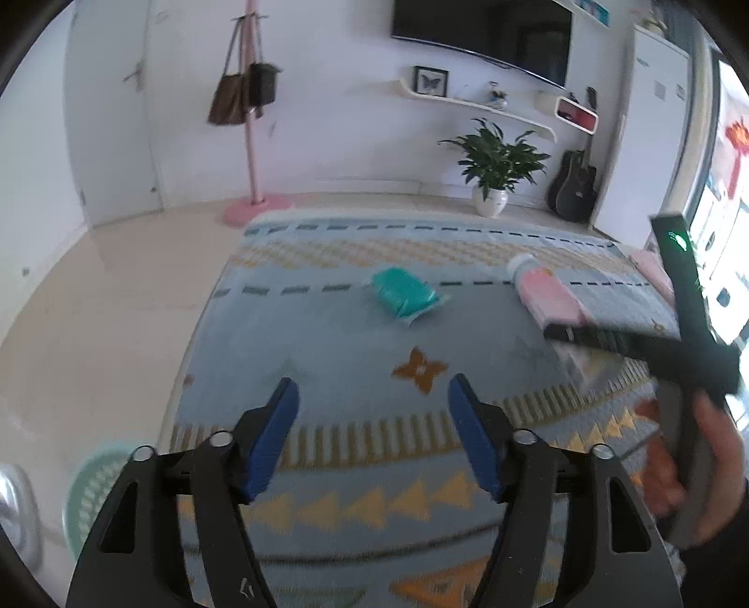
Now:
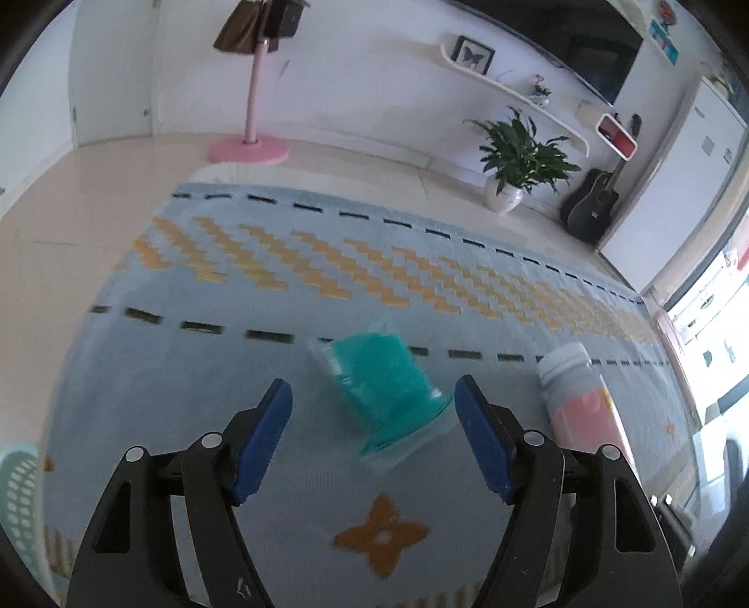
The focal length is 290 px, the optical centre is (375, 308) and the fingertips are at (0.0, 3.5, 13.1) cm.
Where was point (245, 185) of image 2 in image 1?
[292, 222]
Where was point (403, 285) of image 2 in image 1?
[406, 255]
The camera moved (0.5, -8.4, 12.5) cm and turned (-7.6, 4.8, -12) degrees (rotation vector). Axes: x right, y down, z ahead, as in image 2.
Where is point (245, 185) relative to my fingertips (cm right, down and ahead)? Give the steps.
Match in image 1: (292, 222)
Lens distortion: too large to triangulate
Depth by eye: about 22.9 cm
Right of the camera: about -11.9 cm
Down from the camera: about -11.2 cm
From the fingertips = (right, down, depth) - fingertips = (-11.9, -11.2, 22.9) - (0.0, 3.5, 13.1) = (-11.9, -14.7, 9.8) cm
If I closed now, would that point be between the fingertips? no
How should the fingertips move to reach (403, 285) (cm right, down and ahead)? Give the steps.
Match in image 1: (406, 255)
Lens distortion: small
With the camera's turn undone = (406, 255) rotated by (7.6, -4.8, 12) degrees = (397, 220)
Disparity in y = 220 - 285 = -65 px
Pixels from centre = 220 - 308 = -88 px
Depth = (focal length * move down - pixels from centre * move ahead) / disparity = (290 * (-8.4) - (-88) * 12.5) / (-65) = (-2436 - (-1100)) / (-65) = -1336 / (-65) = 20.6 cm
Right of the camera = (x - centre x) * depth / focal length = (403 - 375) * 20.6 / 290 = 2.0 cm
Down from the camera = (y - centre y) * depth / focal length = (285 - 308) * 20.6 / 290 = -1.6 cm
From the fingertips = (right, down, depth) - fingertips = (2.0, -1.6, 20.6) - (0.0, 3.5, 13.1) = (2.0, -5.1, 7.5) cm
If I closed now, would that point be between the fingertips? no
